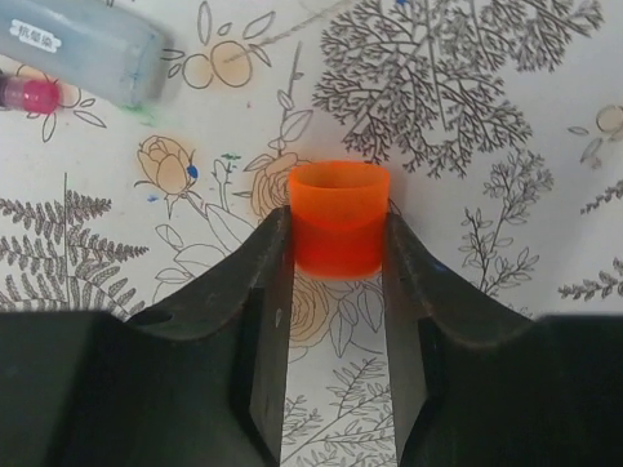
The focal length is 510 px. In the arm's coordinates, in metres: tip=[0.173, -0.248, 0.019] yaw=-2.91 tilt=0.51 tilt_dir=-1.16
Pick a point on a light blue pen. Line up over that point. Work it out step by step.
Light blue pen: at (36, 21)
Where the gripper would land: (338, 223)
Gap right in the picture ≈ -0.074 m
Gap up in the picture ≈ 0.058 m
Picture right, in the arm's axes = (cos(yaw), sin(yaw)) = (cos(-2.91), sin(-2.91)) = (-0.973, -0.230)
Picture up, in the arm's axes = (-sin(yaw), cos(yaw)) = (0.230, -0.973)
Move = gap right × picture right + gap up × picture up = -0.074 × (-0.973, -0.230) + 0.058 × (0.230, -0.973) = (0.085, -0.039) m
Goal = tip + move = (0.173, -0.248) + (0.085, -0.039) = (0.258, -0.287) m
Distance to move = √(0.085² + (-0.039)²) = 0.094 m
Lined up already (within 0.02 m)? 0.094 ≥ 0.02, so no
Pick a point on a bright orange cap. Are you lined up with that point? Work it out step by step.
Bright orange cap: at (337, 196)
Where the gripper would land: (338, 223)
Gap right in the picture ≈ 0.001 m
Gap up in the picture ≈ 0.016 m
Picture right, in the arm's axes = (cos(yaw), sin(yaw)) = (cos(-2.91), sin(-2.91)) = (-0.973, -0.230)
Picture up, in the arm's axes = (-sin(yaw), cos(yaw)) = (0.230, -0.973)
Move = gap right × picture right + gap up × picture up = 0.001 × (-0.973, -0.230) + 0.016 × (0.230, -0.973) = (0.003, -0.016) m
Goal = tip + move = (0.173, -0.248) + (0.003, -0.016) = (0.176, -0.264) m
Distance to move = √(0.003² + (-0.016)²) = 0.016 m
Lined up (within 0.02 m)? 0.016 < 0.02, so yes
